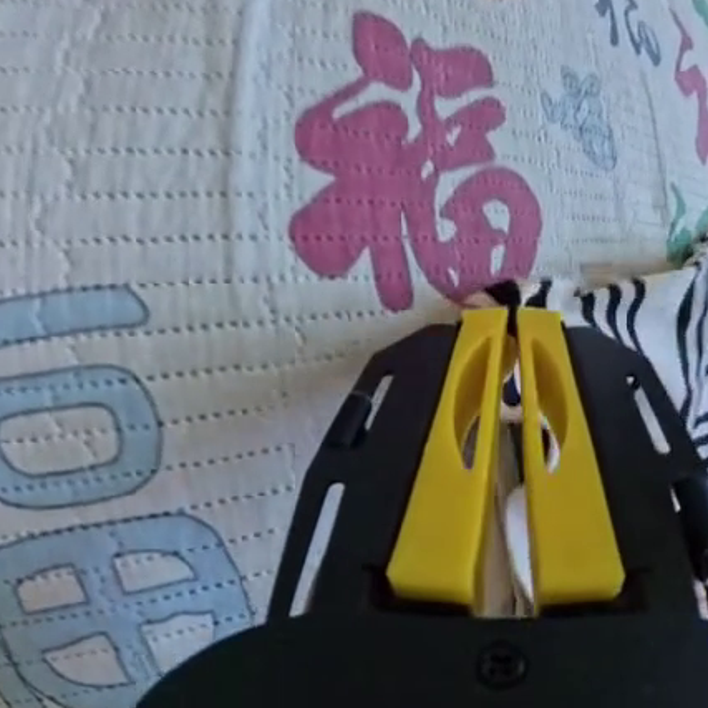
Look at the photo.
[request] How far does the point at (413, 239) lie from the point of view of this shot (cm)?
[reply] 22.2 cm
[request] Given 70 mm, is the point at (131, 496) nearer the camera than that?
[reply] no
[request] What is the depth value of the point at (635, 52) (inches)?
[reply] 12.7 in
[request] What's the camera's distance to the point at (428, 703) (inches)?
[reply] 1.9 in
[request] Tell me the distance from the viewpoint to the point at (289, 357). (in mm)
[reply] 197 mm
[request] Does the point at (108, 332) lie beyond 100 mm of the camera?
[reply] yes
